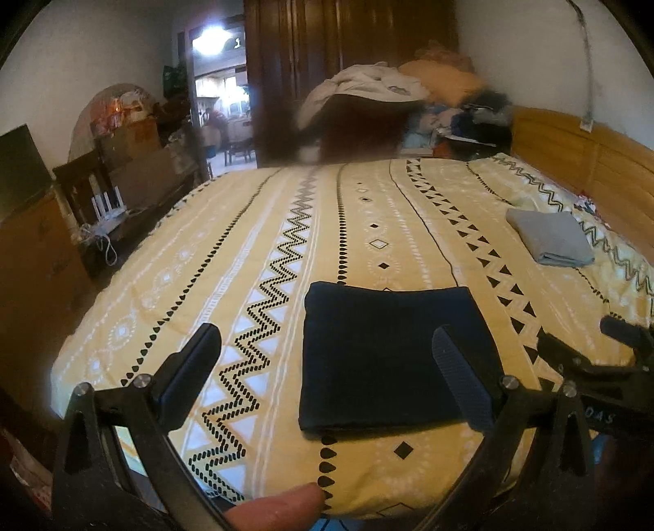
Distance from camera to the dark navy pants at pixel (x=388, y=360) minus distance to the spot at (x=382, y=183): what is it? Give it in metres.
-0.711 metres
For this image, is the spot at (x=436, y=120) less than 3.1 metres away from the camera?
yes
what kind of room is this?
A bedroom
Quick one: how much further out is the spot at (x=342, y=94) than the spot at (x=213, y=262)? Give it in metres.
0.868 metres
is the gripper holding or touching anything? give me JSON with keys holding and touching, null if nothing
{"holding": null, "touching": null}
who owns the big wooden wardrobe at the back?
Can't tell who owns it from a photo.
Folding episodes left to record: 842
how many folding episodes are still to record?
842 episodes
